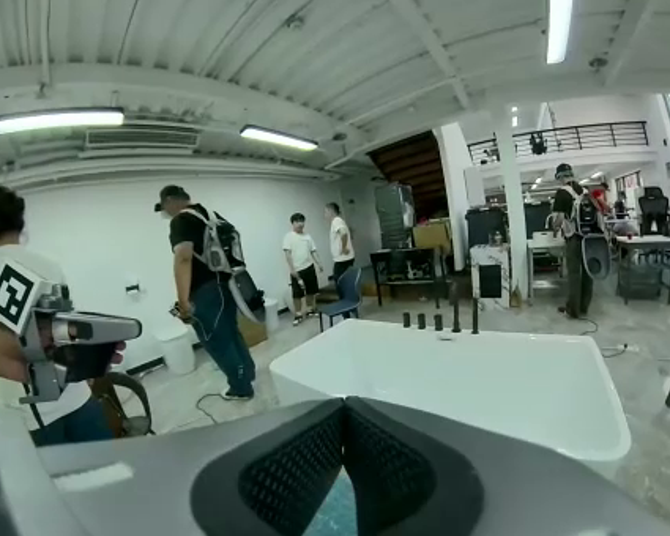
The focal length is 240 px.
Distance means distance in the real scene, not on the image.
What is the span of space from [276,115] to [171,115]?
4.151 feet

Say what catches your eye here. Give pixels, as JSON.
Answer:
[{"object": "mat", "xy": [328, 525]}]

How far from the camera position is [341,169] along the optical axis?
4.720 m

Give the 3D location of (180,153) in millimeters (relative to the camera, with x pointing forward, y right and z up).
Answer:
(2594, -1941, 1439)

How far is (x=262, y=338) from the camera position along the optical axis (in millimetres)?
3067

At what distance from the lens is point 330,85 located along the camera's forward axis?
2.325 meters

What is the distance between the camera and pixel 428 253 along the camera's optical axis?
10.242ft

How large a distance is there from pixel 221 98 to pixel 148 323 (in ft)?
9.046

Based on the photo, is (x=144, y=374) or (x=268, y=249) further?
(x=268, y=249)

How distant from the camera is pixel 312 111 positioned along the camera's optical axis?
2784mm

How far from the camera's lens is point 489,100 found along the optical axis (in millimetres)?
2468

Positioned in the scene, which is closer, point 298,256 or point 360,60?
point 360,60

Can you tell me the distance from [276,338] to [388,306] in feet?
5.789

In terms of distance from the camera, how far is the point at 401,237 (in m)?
4.011

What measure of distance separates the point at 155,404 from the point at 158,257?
1844mm

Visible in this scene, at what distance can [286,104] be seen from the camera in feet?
8.082

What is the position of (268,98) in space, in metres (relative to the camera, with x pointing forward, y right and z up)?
(2.283, -0.736, 1.843)

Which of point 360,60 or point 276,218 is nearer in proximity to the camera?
point 360,60
